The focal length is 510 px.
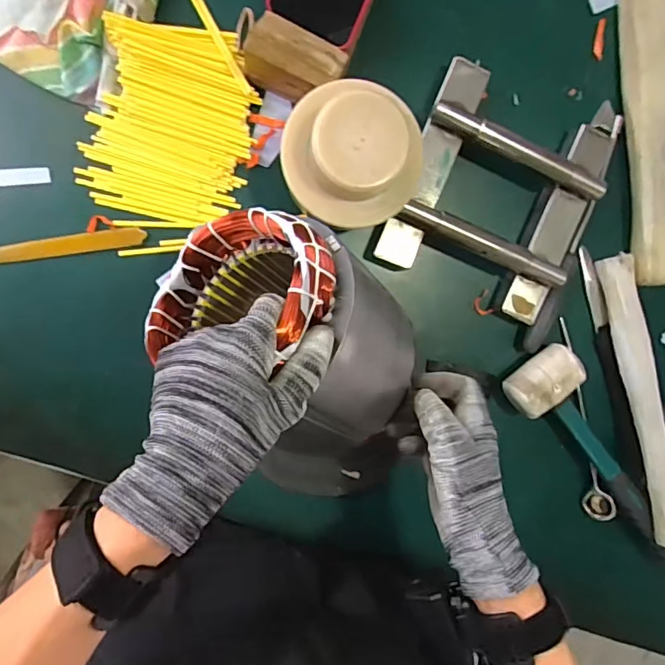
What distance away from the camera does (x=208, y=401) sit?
0.857 feet

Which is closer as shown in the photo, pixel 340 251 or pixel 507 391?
pixel 340 251

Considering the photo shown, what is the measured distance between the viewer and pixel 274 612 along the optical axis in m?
0.362

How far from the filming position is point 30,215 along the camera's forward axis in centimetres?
46.0

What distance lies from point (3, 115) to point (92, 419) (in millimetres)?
286

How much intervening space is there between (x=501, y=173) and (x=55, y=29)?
433 millimetres

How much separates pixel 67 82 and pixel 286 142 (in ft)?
0.684

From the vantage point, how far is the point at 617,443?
0.535m

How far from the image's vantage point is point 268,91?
1.549 feet

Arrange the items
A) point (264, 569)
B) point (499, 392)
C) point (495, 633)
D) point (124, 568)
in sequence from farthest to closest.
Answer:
1. point (499, 392)
2. point (264, 569)
3. point (495, 633)
4. point (124, 568)

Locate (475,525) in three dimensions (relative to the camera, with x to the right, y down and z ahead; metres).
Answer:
(0.093, 0.125, 0.329)

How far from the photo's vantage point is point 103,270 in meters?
0.472

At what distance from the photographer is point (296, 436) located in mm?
504

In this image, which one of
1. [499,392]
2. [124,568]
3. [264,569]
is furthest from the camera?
[499,392]

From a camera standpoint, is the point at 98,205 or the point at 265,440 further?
the point at 98,205

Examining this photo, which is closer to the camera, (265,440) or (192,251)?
(265,440)

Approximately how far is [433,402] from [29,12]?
470mm

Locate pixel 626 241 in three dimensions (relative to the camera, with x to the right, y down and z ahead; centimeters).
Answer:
(30.2, -9.3, 52.3)

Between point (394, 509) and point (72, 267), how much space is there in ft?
1.270

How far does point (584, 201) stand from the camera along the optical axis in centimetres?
49.1

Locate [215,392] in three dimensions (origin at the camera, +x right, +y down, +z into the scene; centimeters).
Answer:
(-6.0, 3.1, 26.2)

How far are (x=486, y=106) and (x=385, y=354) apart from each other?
304mm

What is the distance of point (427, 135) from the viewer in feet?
1.545
